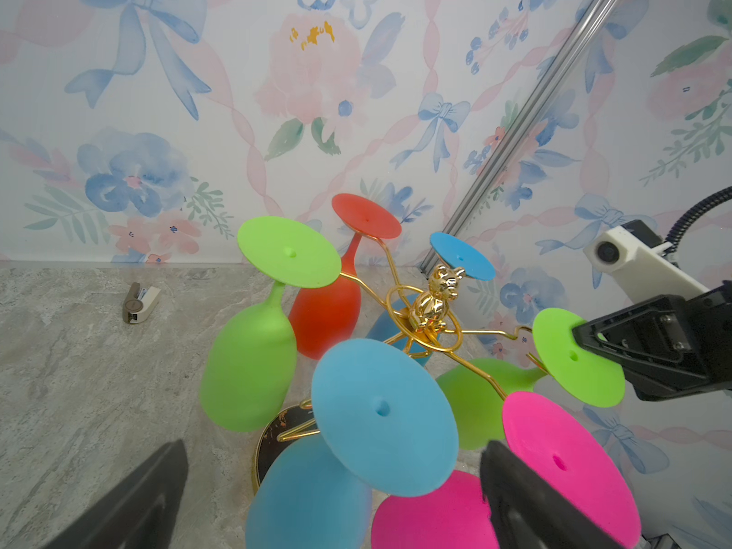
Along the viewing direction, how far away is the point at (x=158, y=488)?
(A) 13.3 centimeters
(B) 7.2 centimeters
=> B
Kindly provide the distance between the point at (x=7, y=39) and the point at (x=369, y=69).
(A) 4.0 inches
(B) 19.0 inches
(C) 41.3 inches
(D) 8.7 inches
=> B
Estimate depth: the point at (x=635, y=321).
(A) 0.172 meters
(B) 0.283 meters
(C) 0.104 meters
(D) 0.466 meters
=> B
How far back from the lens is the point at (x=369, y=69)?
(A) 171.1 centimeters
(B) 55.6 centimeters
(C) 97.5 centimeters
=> B
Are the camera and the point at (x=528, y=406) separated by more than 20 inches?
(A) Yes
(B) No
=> B
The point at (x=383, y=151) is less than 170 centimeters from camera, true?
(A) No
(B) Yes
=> B
